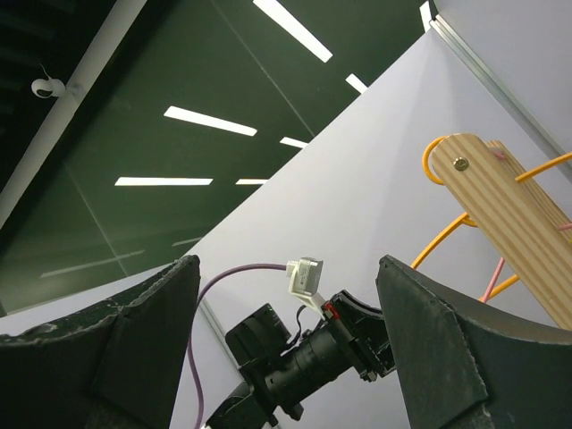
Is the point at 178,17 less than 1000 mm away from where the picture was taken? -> No
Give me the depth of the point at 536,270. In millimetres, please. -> Depth: 295 mm.
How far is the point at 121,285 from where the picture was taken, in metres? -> Maybe 1.188 m.
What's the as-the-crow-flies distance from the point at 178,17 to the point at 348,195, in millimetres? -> About 1181 mm.
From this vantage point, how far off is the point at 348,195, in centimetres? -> I'd estimate 108.1 cm.
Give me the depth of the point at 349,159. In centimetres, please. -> Depth: 107.1 cm.
